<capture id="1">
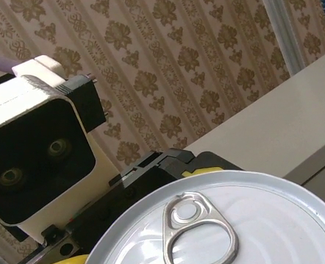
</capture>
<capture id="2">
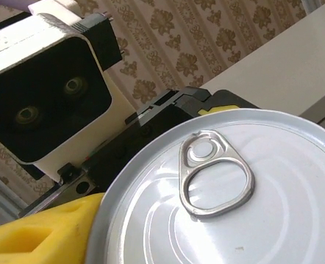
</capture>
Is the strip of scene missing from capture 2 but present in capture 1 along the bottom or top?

Top.

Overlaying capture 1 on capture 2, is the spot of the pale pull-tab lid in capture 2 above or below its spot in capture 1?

Above.

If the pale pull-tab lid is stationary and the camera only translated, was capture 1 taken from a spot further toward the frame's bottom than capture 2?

No.

